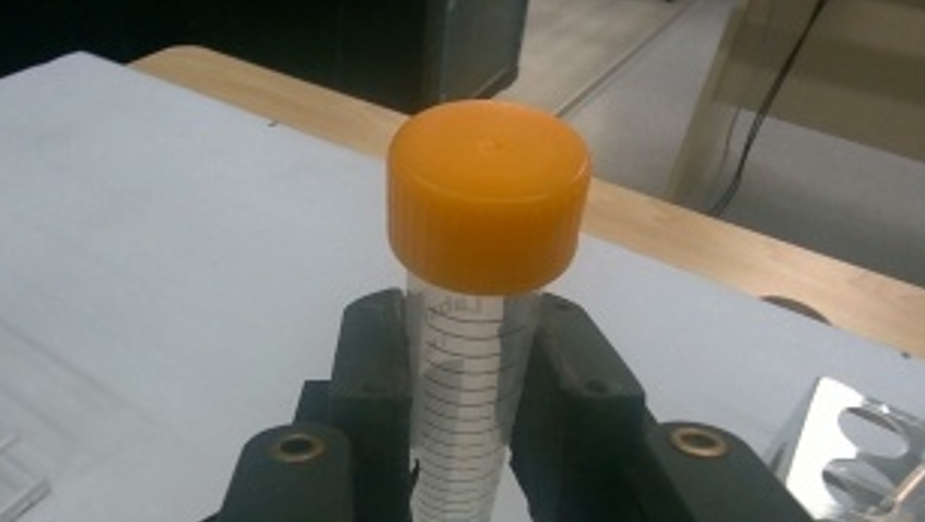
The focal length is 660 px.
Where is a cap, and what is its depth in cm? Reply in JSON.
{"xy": [486, 161], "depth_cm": 5.9}
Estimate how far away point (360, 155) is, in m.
0.43
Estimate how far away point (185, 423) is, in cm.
26.9
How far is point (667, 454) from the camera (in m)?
0.07
